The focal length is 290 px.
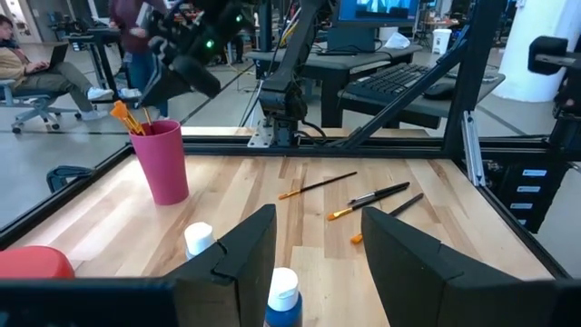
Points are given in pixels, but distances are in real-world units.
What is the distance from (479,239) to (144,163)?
510 mm

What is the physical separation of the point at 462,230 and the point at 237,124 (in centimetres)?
287.9

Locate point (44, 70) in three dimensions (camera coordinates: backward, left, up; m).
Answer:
(-3.113, 2.656, 1.025)

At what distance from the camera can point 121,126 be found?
320.4cm

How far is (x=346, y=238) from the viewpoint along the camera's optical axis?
1.370 feet

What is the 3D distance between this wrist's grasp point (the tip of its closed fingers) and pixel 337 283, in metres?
0.271

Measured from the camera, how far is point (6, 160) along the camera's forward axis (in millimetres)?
2539

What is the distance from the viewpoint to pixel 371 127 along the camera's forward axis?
2.019 ft

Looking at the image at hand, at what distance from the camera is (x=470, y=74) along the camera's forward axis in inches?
21.61

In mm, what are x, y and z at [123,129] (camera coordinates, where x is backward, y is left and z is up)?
(-3148, 1833, 396)

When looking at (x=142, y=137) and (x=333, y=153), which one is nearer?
(x=142, y=137)

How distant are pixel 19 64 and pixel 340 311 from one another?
4.016 m

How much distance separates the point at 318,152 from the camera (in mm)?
646

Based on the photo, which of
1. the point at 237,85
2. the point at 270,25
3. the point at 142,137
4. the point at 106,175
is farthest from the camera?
the point at 237,85

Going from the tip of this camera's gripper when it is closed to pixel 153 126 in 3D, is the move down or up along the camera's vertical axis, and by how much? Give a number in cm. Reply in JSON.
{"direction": "up", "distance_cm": 8.6}

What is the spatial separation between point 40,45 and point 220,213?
4.001m

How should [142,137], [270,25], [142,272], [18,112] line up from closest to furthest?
[142,272] → [142,137] → [270,25] → [18,112]

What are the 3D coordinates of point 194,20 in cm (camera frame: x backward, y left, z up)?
(-42.1, 14.2, 21.0)

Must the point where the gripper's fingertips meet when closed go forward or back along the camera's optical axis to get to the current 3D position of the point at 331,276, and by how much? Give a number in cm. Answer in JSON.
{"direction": "forward", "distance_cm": 24.9}

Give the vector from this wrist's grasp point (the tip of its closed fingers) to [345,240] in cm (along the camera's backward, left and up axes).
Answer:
(-30.4, -6.4, -8.5)

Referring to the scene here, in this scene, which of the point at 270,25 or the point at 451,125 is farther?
the point at 270,25

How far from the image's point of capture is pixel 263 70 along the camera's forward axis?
1130mm

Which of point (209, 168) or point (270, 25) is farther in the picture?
point (270, 25)

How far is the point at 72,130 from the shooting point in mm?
3147

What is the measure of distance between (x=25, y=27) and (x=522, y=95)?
601.3cm

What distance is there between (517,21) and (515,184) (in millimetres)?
3904

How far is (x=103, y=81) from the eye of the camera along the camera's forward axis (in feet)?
11.855
